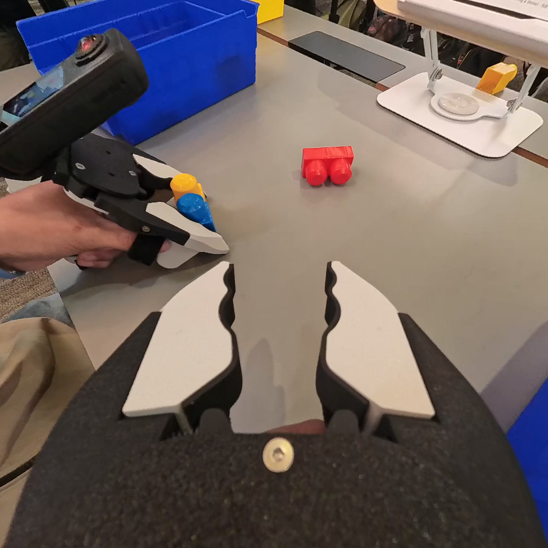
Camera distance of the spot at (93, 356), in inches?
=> Somewhere near 9.0 inches.
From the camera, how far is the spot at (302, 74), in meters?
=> The depth is 0.502 meters.
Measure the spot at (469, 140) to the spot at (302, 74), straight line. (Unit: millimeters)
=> Somewhere around 330 millimeters.
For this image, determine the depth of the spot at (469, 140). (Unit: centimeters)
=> The camera is 37.2 centimeters from the spot at (469, 140).
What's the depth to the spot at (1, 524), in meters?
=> I'd say 0.204 meters.
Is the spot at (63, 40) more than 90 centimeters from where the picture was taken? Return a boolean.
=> false
